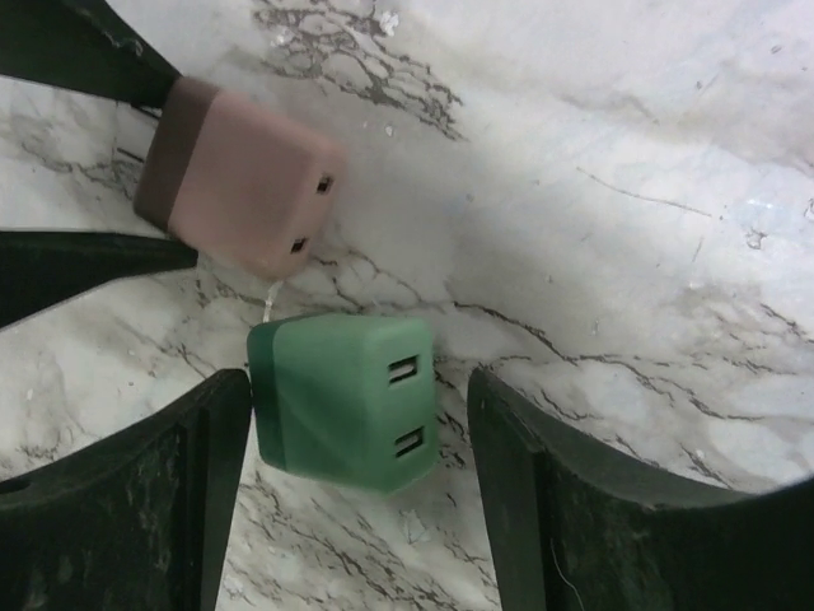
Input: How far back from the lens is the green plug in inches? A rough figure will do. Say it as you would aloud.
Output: Five inches.
